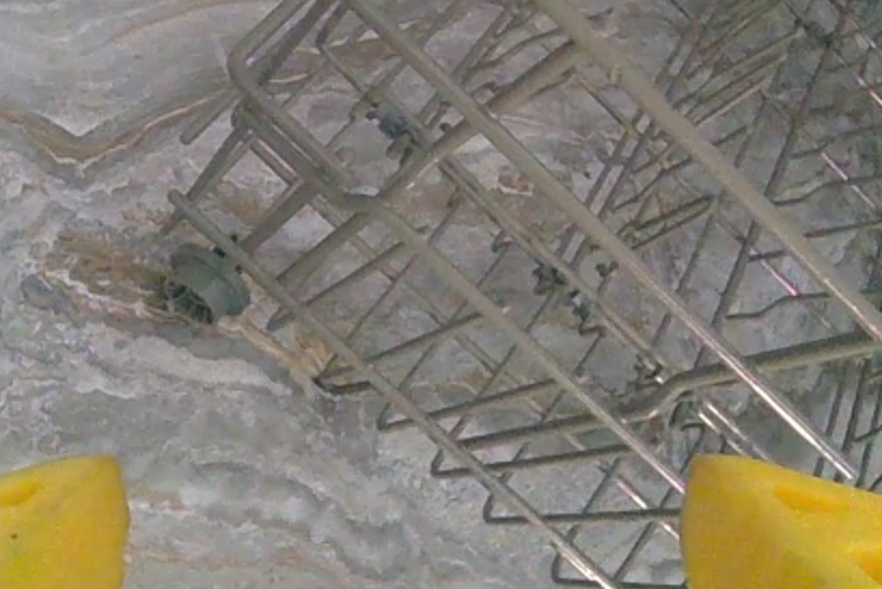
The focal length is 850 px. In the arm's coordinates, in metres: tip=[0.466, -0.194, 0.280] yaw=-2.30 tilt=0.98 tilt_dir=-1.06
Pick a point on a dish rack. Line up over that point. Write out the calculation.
Dish rack: pixel (624, 152)
Spot straight below the gripper: (96, 570)
Gap right in the image ~ 0.268 m
Gap up in the image ~ 0.231 m
Image right, in the arm's axes = (cos(yaw), sin(yaw)) = (cos(-2.30), sin(-2.30)) = (-0.666, -0.746)
Image up, in the arm's axes = (-sin(yaw), cos(yaw)) = (0.746, -0.666)
Move = gap right * image right + gap up * image up = 0.268 * (-0.666, -0.746) + 0.231 * (0.746, -0.666) = (-0.006, -0.354) m
New position = tip + move = (0.466, -0.194) + (-0.006, -0.354) = (0.460, -0.548) m
Distance to move = sqrt((-0.006)**2 + (-0.354)**2) = 0.354 m
Lined up before the move (within 0.02 m)? 0.354 >= 0.02, so no
